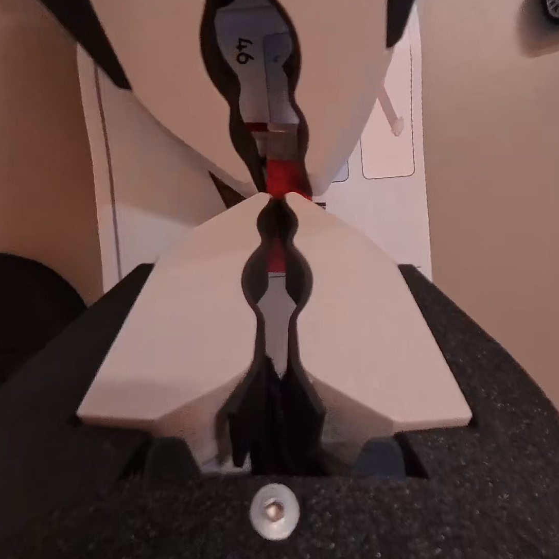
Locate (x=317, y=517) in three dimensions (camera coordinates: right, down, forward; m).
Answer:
(0.005, 0.028, 0.054)

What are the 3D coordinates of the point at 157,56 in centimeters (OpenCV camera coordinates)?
(-3.0, -5.5, 9.5)

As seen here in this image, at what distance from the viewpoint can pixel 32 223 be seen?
16.1cm

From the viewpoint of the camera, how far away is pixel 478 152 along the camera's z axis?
5.86 inches

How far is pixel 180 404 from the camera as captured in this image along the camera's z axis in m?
0.07

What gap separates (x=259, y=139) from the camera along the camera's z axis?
0.489ft

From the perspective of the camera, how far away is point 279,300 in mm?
162

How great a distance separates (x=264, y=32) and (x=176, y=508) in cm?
14.9

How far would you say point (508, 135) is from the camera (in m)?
0.15

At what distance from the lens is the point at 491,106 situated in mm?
146

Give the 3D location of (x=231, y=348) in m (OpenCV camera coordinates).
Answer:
(-0.009, 0.012, 0.078)

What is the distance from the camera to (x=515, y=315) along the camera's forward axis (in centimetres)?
15.9

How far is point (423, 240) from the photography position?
156 millimetres
